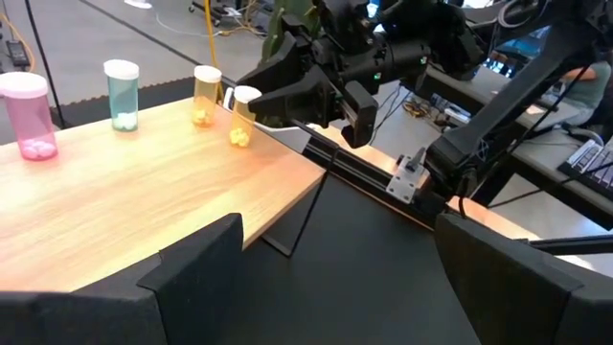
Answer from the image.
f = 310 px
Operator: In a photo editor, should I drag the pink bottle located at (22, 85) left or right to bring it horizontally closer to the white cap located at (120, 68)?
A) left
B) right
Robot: B
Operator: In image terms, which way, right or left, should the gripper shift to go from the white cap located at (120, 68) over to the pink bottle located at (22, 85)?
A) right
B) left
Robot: B
